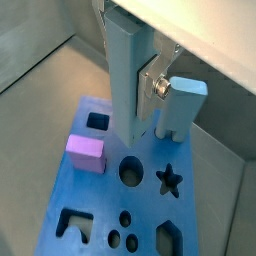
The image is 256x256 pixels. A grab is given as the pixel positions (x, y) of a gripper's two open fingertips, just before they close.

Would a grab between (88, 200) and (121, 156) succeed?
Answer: No

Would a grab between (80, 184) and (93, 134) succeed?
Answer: Yes

